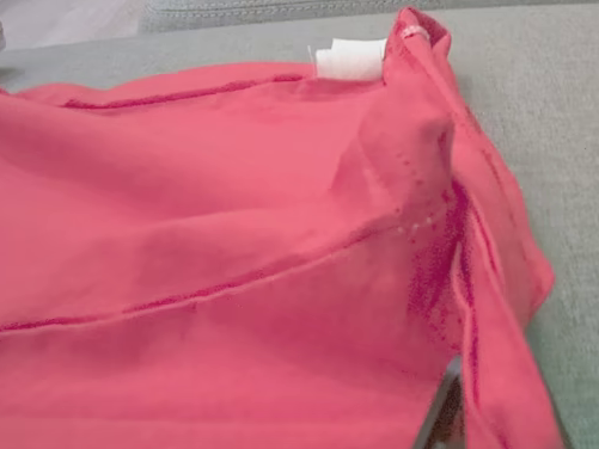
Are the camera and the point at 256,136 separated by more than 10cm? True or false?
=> true
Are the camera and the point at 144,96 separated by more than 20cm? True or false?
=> true
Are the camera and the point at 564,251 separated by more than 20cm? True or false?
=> false
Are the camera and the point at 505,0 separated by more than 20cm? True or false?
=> true
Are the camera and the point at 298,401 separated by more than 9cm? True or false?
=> true
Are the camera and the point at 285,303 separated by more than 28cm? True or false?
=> false
